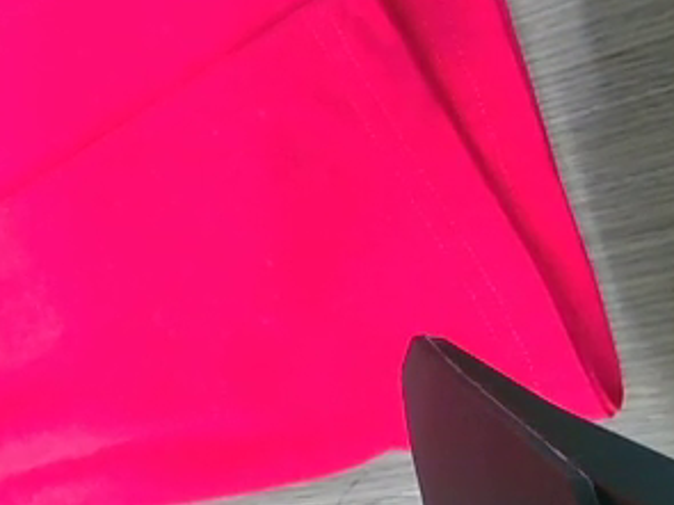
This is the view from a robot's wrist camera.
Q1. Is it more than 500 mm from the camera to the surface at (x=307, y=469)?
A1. No

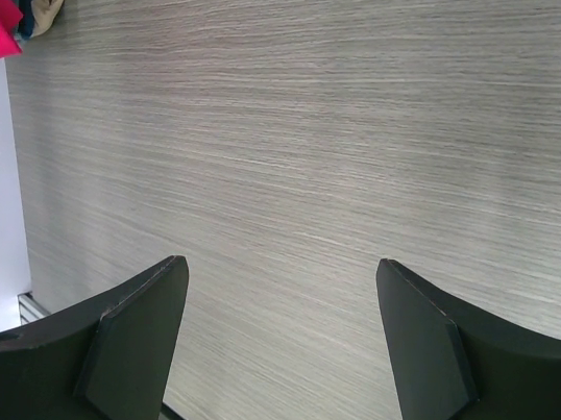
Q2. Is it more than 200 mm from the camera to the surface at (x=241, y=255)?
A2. Yes

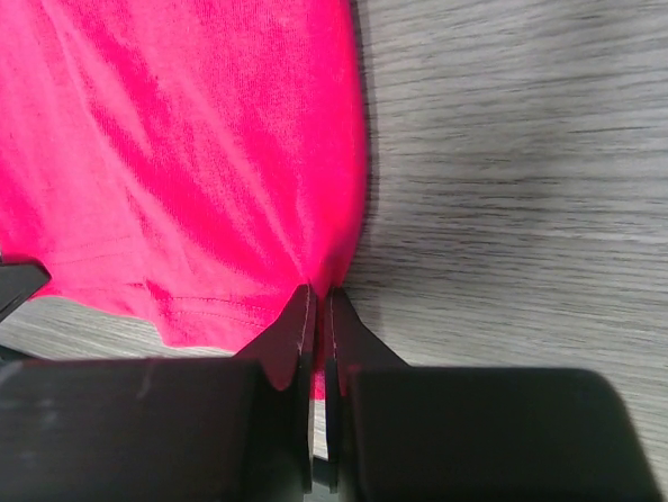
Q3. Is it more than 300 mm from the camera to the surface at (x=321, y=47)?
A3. No

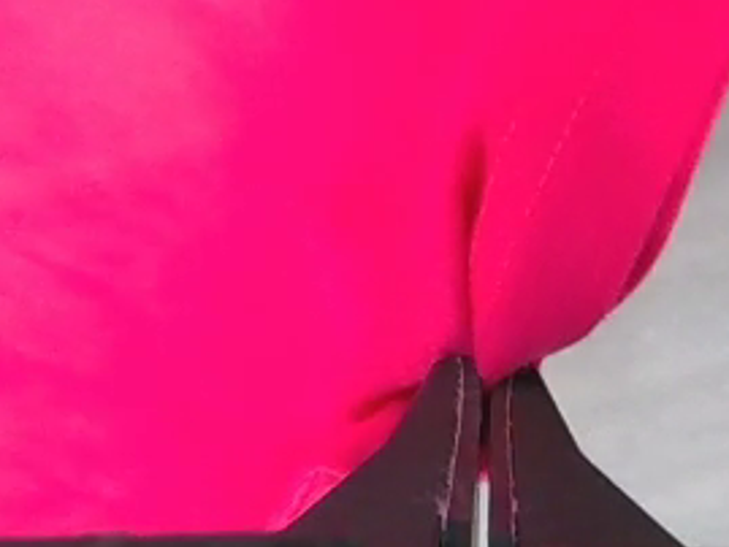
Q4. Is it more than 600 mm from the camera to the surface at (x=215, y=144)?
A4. No

